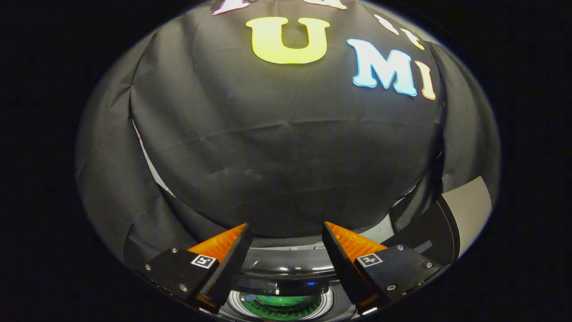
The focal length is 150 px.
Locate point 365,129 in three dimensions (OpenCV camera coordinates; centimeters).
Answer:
(33.5, -18.9, 56.0)

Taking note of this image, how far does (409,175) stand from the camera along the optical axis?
0.731 m

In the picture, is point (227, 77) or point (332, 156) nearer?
point (227, 77)

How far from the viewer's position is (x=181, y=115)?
37.9cm

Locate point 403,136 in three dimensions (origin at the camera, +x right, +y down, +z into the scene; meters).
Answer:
(0.594, -0.182, 0.573)

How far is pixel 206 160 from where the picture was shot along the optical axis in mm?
508

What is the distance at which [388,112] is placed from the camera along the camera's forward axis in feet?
1.674

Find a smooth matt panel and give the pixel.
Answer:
(469, 210)

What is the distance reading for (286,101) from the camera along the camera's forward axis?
0.479 metres

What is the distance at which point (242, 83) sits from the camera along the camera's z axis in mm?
405

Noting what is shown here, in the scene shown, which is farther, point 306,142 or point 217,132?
point 306,142

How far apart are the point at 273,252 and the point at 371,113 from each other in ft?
2.191

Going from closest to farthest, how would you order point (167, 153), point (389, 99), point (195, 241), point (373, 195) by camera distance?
1. point (167, 153)
2. point (389, 99)
3. point (195, 241)
4. point (373, 195)

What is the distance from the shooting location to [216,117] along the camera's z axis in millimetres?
445

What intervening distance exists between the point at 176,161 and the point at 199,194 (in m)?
0.208

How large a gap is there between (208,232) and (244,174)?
454mm

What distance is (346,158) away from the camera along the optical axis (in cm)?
63.6

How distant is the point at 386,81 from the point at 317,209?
856mm

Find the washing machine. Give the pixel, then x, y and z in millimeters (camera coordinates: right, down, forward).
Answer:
(286, 268), at (-6, 241, 234)
